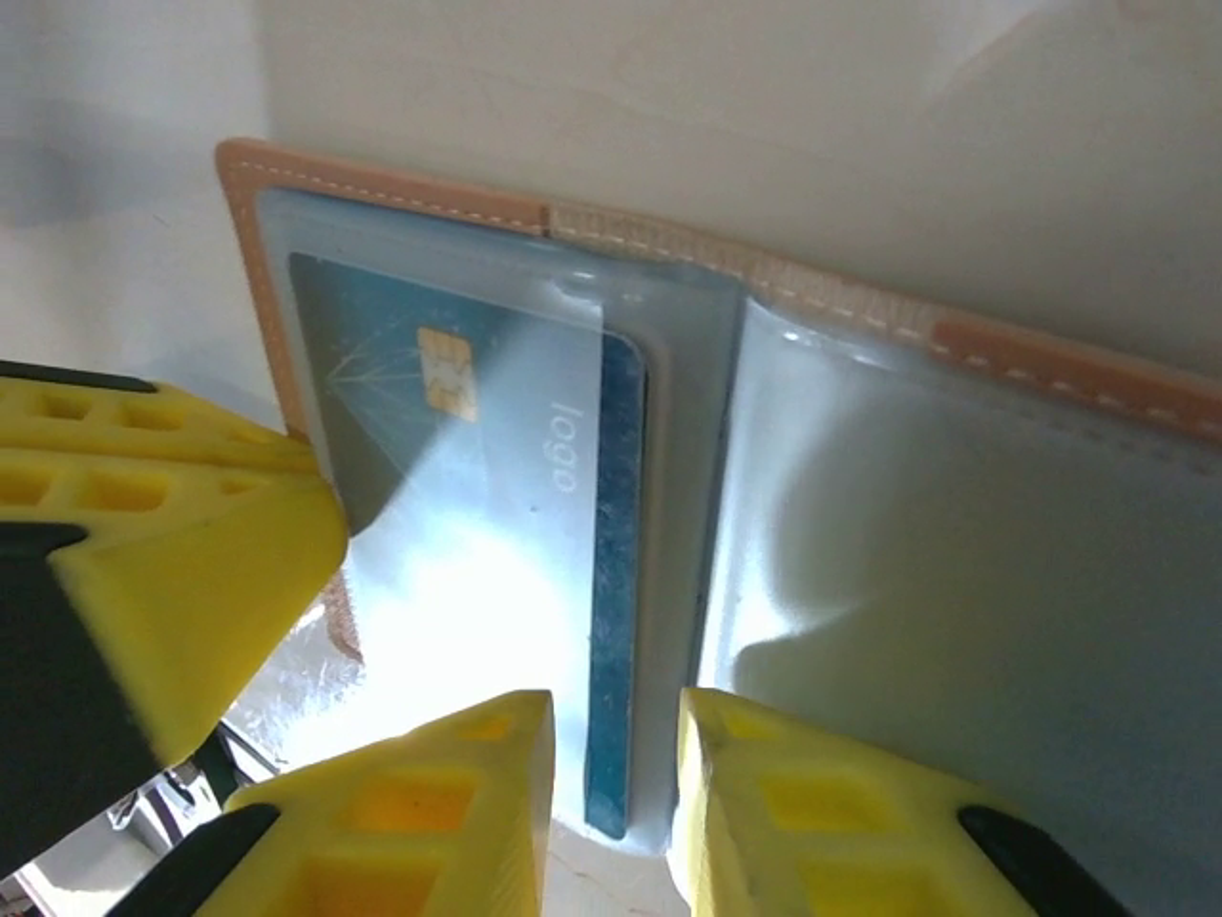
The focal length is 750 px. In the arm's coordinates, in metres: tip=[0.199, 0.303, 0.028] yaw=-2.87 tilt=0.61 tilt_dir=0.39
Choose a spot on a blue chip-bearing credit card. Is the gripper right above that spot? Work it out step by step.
Blue chip-bearing credit card: pixel (478, 478)
Spot straight below the gripper: (644, 696)
Offset right in the image ≈ -0.026 m
Offset up in the image ≈ 0.025 m
Image right, in the arm's axes = (cos(yaw), sin(yaw)) = (cos(-2.87), sin(-2.87)) = (-0.963, -0.268)
Image up, in the arm's axes = (-sin(yaw), cos(yaw)) = (0.268, -0.963)
Move = offset right × image right + offset up × image up = -0.026 × (-0.963, -0.268) + 0.025 × (0.268, -0.963) = (0.032, -0.017) m
New position = tip + move = (0.199, 0.303) + (0.032, -0.017) = (0.231, 0.286) m
Distance to move = √(0.032² + (-0.017)²) = 0.036 m
Lined up (within 0.02 m)? 0.036 ≥ 0.02, so no
